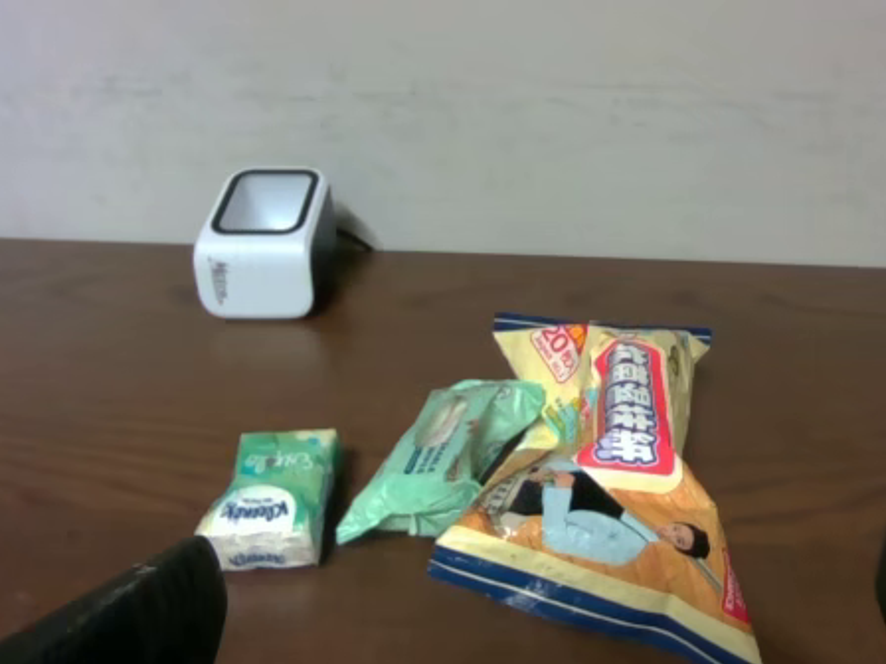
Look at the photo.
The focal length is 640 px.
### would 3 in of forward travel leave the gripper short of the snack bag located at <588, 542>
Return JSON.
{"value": true}

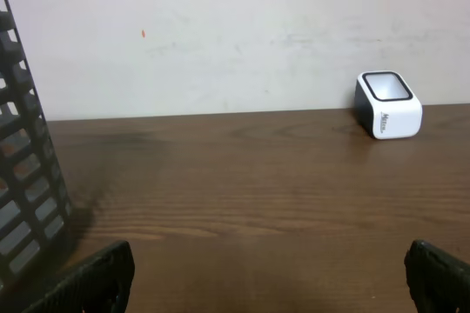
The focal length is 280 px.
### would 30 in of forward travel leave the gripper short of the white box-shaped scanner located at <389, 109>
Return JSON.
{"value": false}

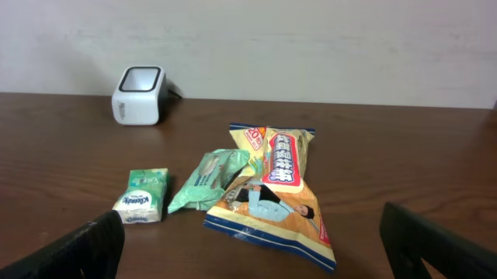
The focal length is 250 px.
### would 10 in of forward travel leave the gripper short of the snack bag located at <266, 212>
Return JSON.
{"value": false}

